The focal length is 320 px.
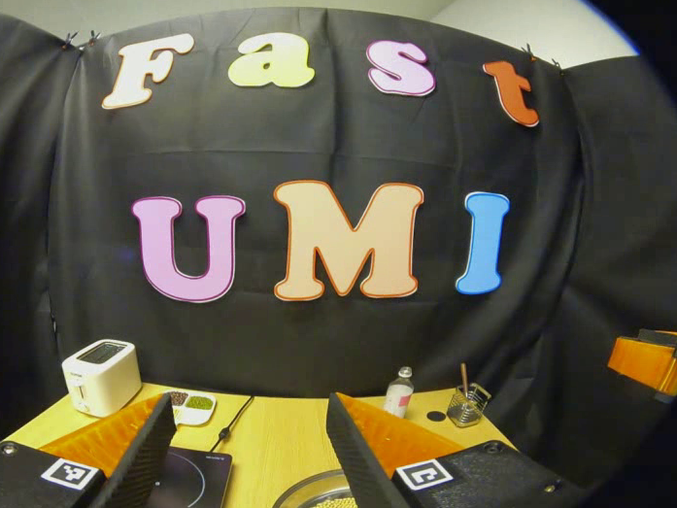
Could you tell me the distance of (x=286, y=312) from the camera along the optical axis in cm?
70.5

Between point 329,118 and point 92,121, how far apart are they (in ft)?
2.24

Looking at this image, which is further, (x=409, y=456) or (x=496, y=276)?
(x=496, y=276)

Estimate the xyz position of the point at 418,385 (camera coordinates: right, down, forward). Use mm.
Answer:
(249, 408, 795)

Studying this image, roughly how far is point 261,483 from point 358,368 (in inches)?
16.04

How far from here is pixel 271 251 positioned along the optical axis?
678mm

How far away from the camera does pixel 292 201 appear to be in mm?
650

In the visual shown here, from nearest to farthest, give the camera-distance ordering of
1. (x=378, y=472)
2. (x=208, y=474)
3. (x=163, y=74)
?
(x=378, y=472) < (x=208, y=474) < (x=163, y=74)

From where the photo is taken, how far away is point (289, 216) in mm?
660

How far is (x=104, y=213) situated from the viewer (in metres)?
0.65

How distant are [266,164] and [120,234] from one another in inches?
17.23

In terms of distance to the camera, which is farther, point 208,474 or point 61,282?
point 61,282

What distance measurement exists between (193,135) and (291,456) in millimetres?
866

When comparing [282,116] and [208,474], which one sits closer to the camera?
[208,474]

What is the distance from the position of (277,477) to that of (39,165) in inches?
44.24

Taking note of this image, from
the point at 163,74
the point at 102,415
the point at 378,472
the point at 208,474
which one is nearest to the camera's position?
the point at 378,472

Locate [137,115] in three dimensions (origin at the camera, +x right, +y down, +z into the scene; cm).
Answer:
(-50.4, -43.9, 62.3)

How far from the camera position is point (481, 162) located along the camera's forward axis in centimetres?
70.2

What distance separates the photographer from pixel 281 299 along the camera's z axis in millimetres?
699

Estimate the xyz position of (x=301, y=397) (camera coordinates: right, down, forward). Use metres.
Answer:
(-0.078, 0.441, 0.758)

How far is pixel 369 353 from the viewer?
75.2 centimetres

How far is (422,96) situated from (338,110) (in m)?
0.22

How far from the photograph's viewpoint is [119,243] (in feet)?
2.17
